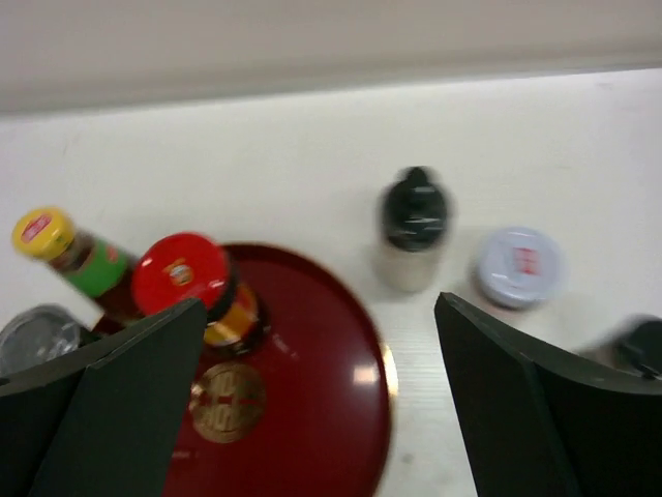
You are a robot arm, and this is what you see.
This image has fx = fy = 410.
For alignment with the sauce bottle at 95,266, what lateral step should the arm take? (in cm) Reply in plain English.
The left/right gap between the gripper fingers and the sauce bottle at 95,266 measures 15cm left.
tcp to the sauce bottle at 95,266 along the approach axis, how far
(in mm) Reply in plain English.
Only counting the approach direction, the sauce bottle at 95,266 is forward of the fingertip plane by 81mm.
